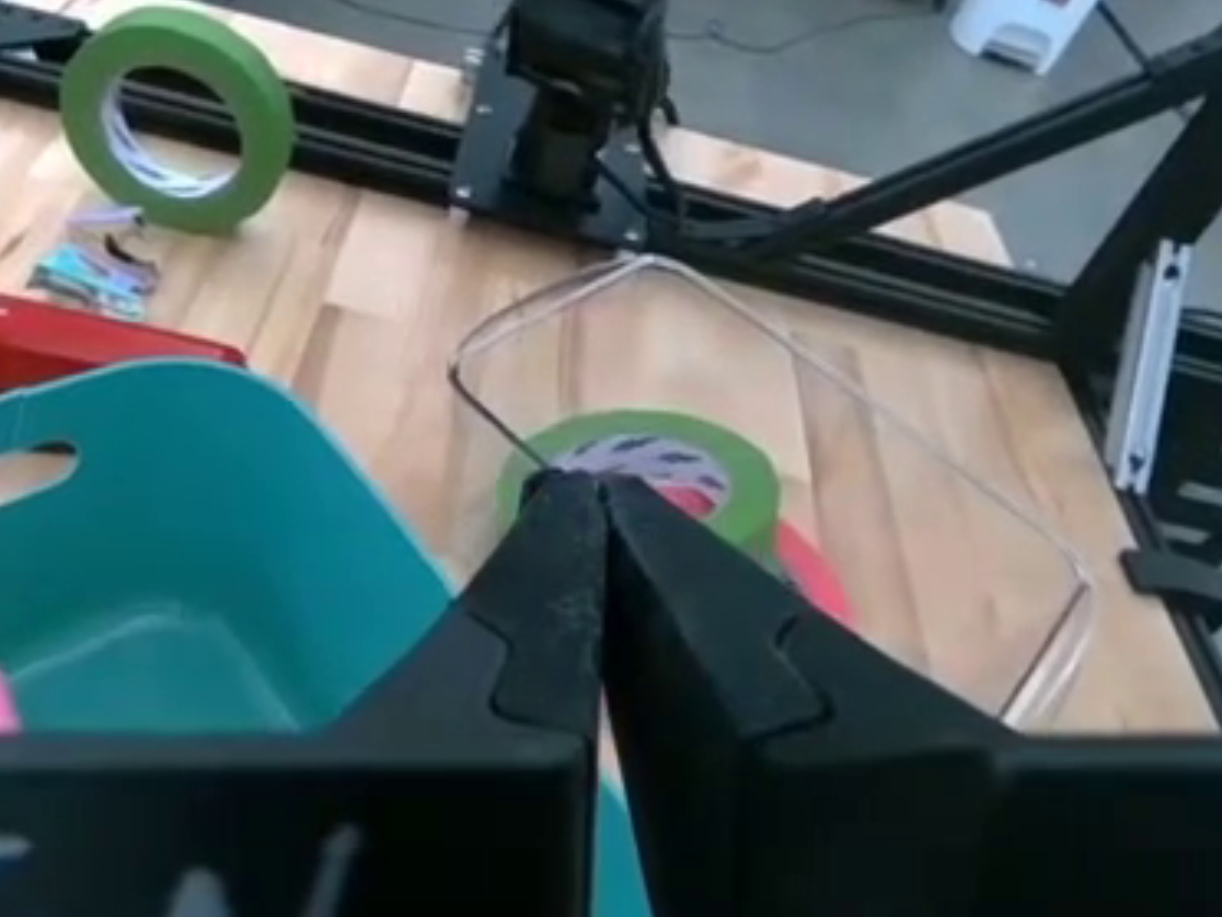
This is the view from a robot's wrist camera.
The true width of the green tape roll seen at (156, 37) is 11.8 centimetres.
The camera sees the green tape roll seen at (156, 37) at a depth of 53.1 centimetres.
